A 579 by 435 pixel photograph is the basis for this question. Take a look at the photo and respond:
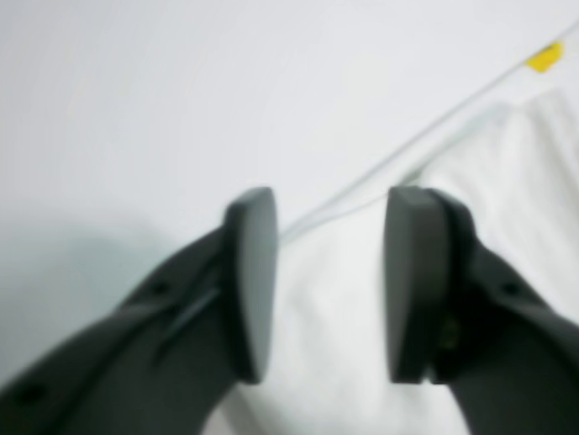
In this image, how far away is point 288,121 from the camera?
0.251m

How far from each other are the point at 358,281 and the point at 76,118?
6.69 inches

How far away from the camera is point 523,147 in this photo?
0.246 metres

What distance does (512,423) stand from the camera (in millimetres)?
70

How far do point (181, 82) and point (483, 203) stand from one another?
176 mm

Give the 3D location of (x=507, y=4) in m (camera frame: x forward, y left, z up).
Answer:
(0.274, -0.134, 0.131)

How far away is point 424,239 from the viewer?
3.50 inches

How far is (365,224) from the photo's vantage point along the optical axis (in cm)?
23.3

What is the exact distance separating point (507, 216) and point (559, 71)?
10.2 cm

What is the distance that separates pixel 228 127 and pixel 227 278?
0.172 meters

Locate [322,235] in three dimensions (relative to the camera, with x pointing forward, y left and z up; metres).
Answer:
(0.232, -0.017, -0.009)

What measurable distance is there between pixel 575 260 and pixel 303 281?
0.487 ft

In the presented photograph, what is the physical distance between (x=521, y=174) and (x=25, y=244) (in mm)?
258

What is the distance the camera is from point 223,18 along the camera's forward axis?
0.274 meters

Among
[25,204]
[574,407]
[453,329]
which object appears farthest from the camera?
[25,204]

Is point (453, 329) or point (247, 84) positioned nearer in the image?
point (453, 329)

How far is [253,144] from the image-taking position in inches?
9.75

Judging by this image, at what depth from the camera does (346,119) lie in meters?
0.250

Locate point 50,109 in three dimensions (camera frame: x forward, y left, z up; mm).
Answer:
(259, 123, 56)

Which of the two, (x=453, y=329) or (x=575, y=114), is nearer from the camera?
(x=453, y=329)

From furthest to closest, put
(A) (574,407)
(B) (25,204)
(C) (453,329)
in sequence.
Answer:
(B) (25,204), (C) (453,329), (A) (574,407)

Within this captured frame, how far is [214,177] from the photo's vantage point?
24.2cm
